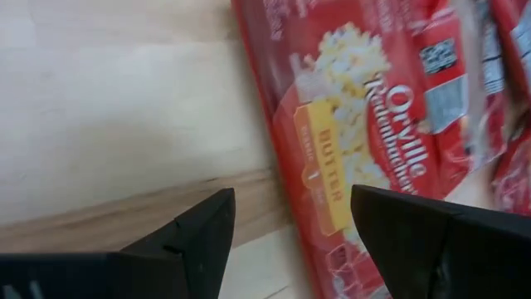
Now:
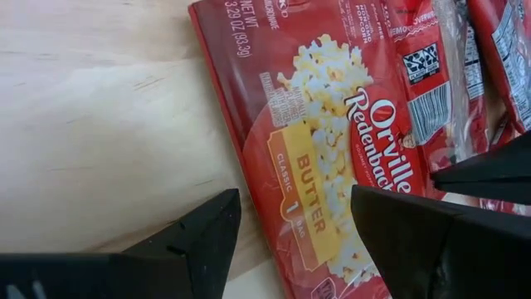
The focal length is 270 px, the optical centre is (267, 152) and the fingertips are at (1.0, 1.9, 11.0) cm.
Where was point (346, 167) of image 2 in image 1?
[363, 145]
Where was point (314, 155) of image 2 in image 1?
[334, 131]
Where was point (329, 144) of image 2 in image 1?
[348, 122]
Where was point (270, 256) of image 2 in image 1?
[292, 220]
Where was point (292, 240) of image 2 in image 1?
[312, 206]
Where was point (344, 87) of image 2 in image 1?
[364, 72]
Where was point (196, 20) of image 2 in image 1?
[237, 6]
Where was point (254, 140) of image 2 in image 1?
[282, 112]
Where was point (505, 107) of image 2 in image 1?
[526, 105]
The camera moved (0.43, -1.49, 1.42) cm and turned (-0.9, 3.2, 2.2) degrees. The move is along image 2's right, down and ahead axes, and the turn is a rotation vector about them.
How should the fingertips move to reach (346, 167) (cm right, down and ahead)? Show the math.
Match in image 1: (363, 145)
Lens distortion: small
Corrected for the turn = (363, 145) rotated by (0.9, -3.2, -2.2) degrees = (346, 138)
Disparity in y = 138 - 167 = -29 px
Pixels from centre = 138 - 152 = -14 px
Depth = (focal length * move down - pixels from centre * move ahead) / disparity = (270 * (-1.49) - (-14) * 1.42) / (-29) = (-402.3 - (-19.88)) / (-29) = -382.42 / (-29) = 13.2 cm
Right of the camera = (x - centre x) * depth / focal length = (346 - 267) * 13.2 / 270 = 3.9 cm
Down from the camera = (y - centre y) * depth / focal length = (167 - 152) * 13.2 / 270 = 0.7 cm
From the fingertips = (right, down, depth) - fingertips = (3.9, 0.7, 13.2) - (1.0, 1.9, 11.0) = (2.9, -1.2, 2.2) cm
Is that point where the fingertips would close? no
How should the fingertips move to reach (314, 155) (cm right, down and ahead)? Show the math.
Match in image 1: (334, 131)
Lens distortion: small
Corrected for the turn = (334, 131) rotated by (0.9, -3.2, -2.2) degrees = (317, 125)
Disparity in y = 125 - 155 = -30 px
Pixels from centre = 125 - 152 = -27 px
Depth = (focal length * move down - pixels from centre * move ahead) / disparity = (270 * (-1.49) - (-27) * 1.42) / (-30) = (-402.3 - (-38.34)) / (-30) = -363.96 / (-30) = 12.1 cm
Right of the camera = (x - centre x) * depth / focal length = (314 - 267) * 12.1 / 270 = 2.1 cm
Down from the camera = (y - centre y) * depth / focal length = (155 - 152) * 12.1 / 270 = 0.1 cm
From the fingertips = (right, down, depth) - fingertips = (2.1, 0.1, 12.1) - (1.0, 1.9, 11.0) = (1.1, -1.8, 1.1) cm
Is that point where the fingertips would close? no
